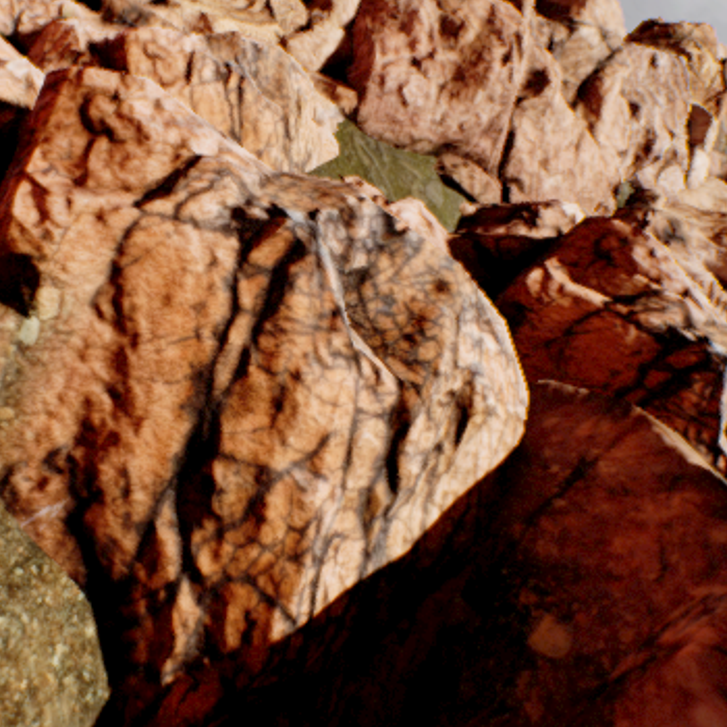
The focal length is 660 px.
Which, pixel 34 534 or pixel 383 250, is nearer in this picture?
pixel 34 534

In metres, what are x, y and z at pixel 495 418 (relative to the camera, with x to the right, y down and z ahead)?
(2.52, 1.10, 14.06)

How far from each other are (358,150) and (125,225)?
1289cm

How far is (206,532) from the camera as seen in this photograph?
34.3ft

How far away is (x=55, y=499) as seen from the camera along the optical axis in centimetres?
1015

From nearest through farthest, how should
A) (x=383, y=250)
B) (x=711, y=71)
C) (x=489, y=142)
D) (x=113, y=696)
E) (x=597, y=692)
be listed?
(x=113, y=696) < (x=597, y=692) < (x=383, y=250) < (x=489, y=142) < (x=711, y=71)

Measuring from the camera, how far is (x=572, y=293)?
64.1ft

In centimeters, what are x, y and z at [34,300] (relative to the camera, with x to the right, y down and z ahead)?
(-542, -104, 1015)

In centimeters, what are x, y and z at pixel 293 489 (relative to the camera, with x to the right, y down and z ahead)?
(-120, 205, 1087)

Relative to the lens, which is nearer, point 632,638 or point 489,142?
point 632,638

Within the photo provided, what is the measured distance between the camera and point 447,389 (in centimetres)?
1275

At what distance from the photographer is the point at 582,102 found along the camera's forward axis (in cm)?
2855

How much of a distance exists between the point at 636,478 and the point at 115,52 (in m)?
15.9

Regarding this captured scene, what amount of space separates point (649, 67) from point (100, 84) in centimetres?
2859

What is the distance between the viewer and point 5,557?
31.5 feet

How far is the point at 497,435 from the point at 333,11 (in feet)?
57.5

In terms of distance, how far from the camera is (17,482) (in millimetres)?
10019

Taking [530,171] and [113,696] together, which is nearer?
[113,696]

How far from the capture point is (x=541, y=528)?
1414 centimetres

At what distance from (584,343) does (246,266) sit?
10.8m

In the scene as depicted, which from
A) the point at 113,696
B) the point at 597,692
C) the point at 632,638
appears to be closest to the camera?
the point at 113,696

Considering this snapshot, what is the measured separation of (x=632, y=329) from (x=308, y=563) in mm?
11871

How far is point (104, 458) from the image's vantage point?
1033 cm
